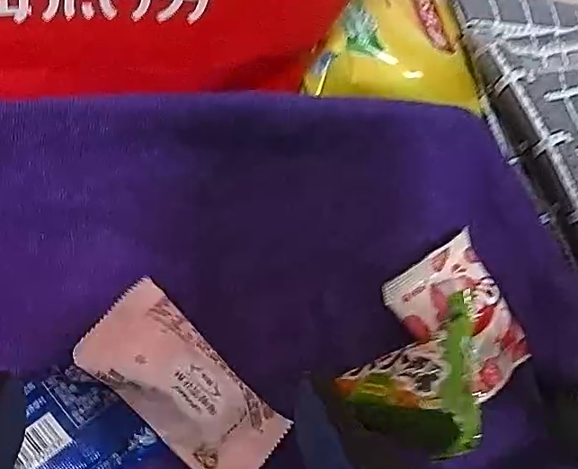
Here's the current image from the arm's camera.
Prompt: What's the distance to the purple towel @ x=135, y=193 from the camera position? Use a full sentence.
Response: In camera coordinates, the purple towel @ x=135, y=193 has a depth of 0.228 m.

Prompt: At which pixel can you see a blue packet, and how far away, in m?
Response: x=58, y=463, 0.152 m

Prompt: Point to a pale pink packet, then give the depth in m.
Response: x=182, y=393, 0.174 m

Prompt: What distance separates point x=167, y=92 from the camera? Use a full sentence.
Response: From the viewpoint of this photo, point x=167, y=92 is 0.223 m away.

